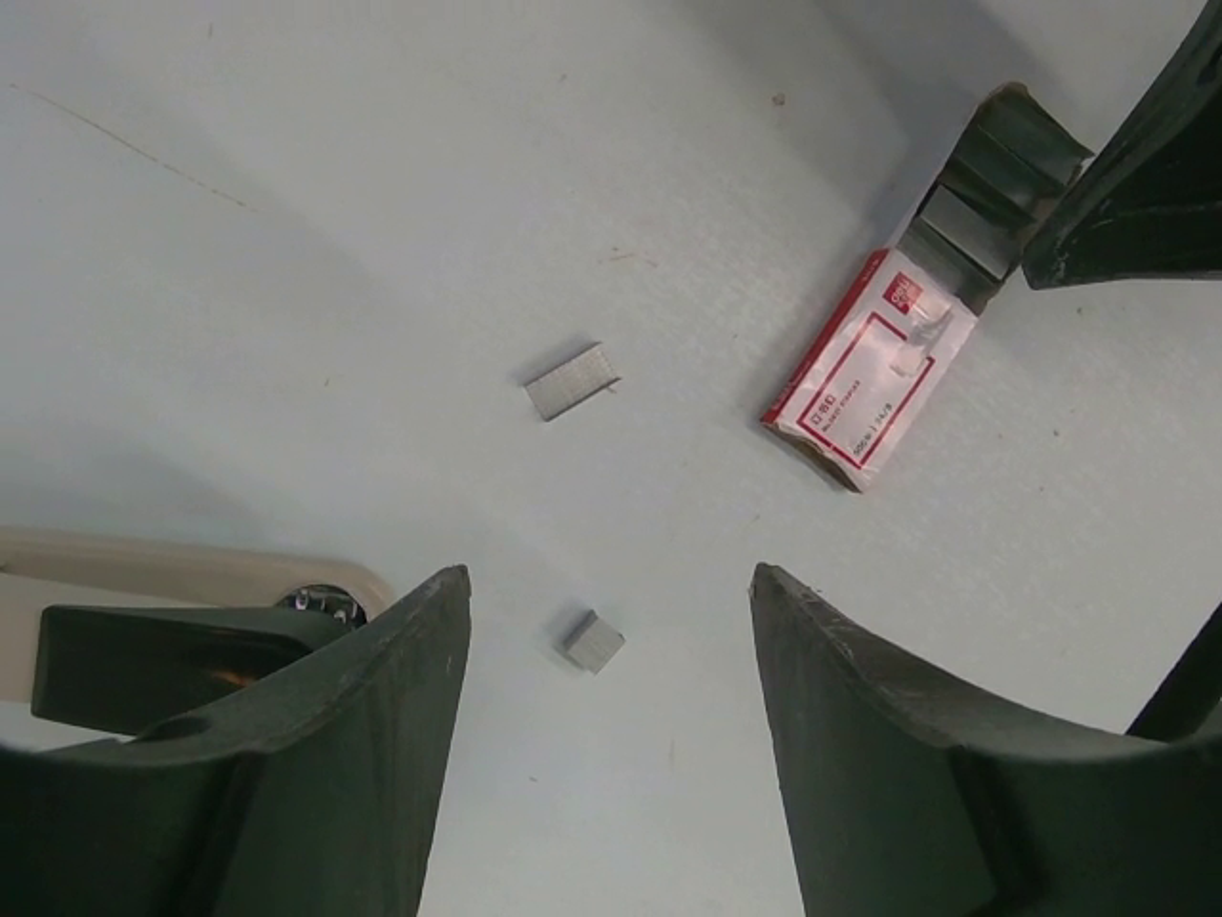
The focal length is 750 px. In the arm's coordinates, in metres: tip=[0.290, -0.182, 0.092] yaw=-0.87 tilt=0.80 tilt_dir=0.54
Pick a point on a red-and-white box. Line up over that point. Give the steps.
Red-and-white box: at (869, 392)
Spot straight below the gripper: (568, 497)
Offset right in the picture ≈ 0.092 m
Offset up in the picture ≈ 0.032 m
Picture right, in the arm's axes = (cos(yaw), sin(yaw)) = (cos(-0.87), sin(-0.87)) = (0.645, -0.764)
Picture up, in the arm's axes = (-sin(yaw), cos(yaw)) = (0.764, 0.645)
Move = offset right · picture right + offset up · picture up = 0.092 · (0.645, -0.764) + 0.032 · (0.764, 0.645) = (0.084, -0.050) m
Goal = tip + move = (0.290, -0.182) + (0.084, -0.050) = (0.374, -0.232) m
Length of the move = √(0.084² + (-0.050)²) = 0.098 m
Lined up already (within 0.02 m)? 0.098 ≥ 0.02, so no
